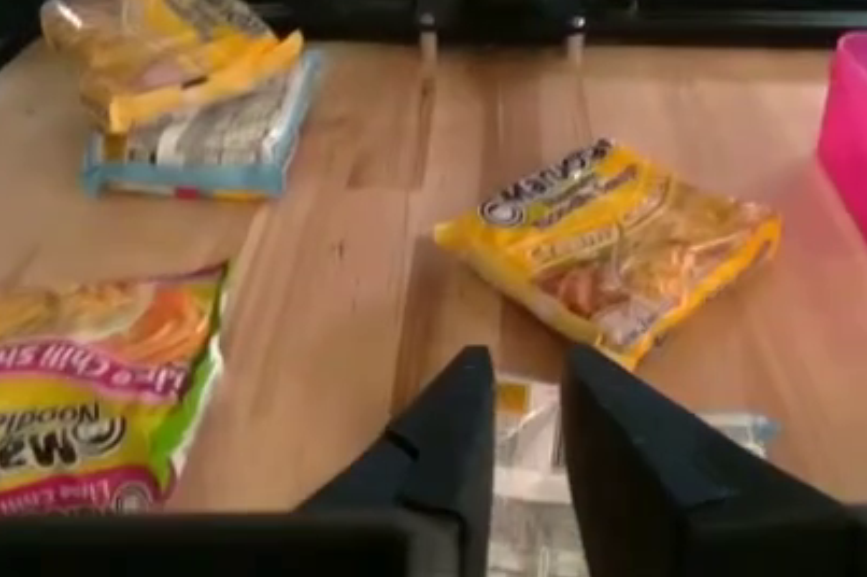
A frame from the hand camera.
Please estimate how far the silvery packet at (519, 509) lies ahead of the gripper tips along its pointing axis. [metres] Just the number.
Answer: 0.081
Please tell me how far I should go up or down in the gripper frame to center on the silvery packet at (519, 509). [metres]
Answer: down: 0.098
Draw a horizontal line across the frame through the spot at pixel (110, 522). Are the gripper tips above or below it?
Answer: above
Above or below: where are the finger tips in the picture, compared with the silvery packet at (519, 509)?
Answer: above
